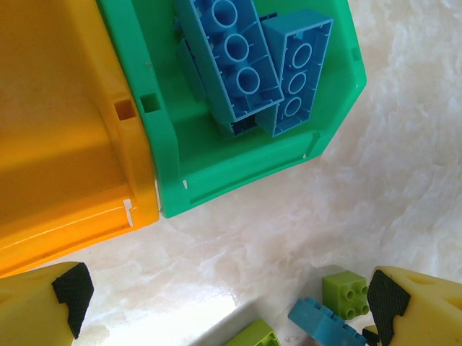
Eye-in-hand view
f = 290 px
If you were aiming the camera, would you swing it left or right to put the orange container at (77, 187) dead centre?
Answer: left
Sweeping your eyes across from the left edge, would the orange container at (77, 187) be seen before or after the midpoint?
Answer: before
